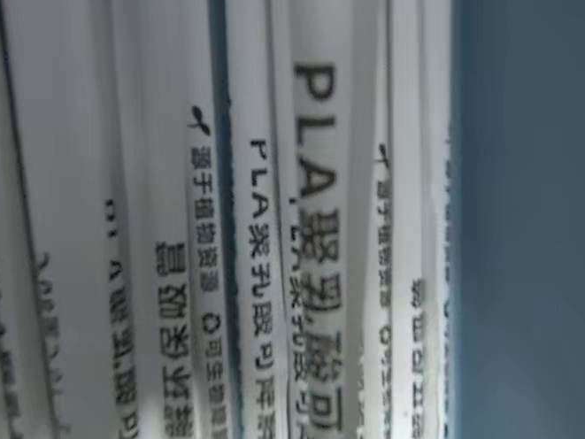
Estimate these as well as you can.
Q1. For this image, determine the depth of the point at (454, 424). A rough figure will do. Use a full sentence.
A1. The z-distance from the camera to the point at (454, 424) is 14 centimetres.

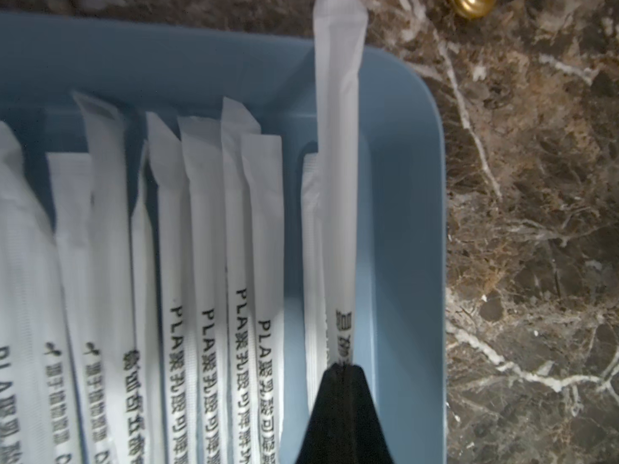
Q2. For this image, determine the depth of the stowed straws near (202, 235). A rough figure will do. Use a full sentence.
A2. The z-distance from the camera to the stowed straws near (202, 235) is 11 centimetres.

